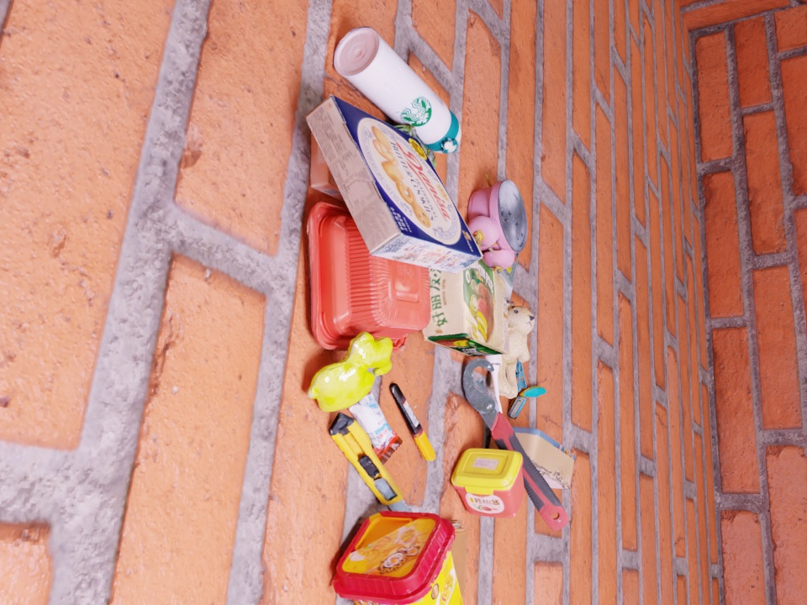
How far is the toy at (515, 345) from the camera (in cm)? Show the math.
Edges: (523, 306), (509, 399)
Real size across the view ≈ 15.0 cm
Apparent size = √((523 - 509)² + (399 - 306)²) = 94 px
Focal length ≈ 770 px
Depth = focal length × real size / apparent size = 770 × 15.0 / 94 = 122.9 cm
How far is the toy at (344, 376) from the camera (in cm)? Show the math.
Edges: (317, 405), (390, 338)
Real size across the view ≈ 10.6 cm
Apparent size = √((390 - 317)² + (405 - 338)²) = 99 px
Depth = focal length × real size / apparent size = 770 × 10.6 / 99 = 82.4 cm
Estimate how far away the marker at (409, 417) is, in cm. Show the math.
Edges: (392, 383), (431, 461)
Real size across the view ≈ 11.1 cm
Apparent size = √((431 - 392)² + (461 - 383)²) = 87 px
Depth = focal length × real size / apparent size = 770 × 11.1 / 87 = 98.2 cm
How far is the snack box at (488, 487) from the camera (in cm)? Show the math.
Edges: (450, 482), (523, 482)
Real size across the view ≈ 10.2 cm
Apparent size = 523 - 450 = 73 px
Depth = focal length × real size / apparent size = 770 × 10.2 / 73 = 107.6 cm
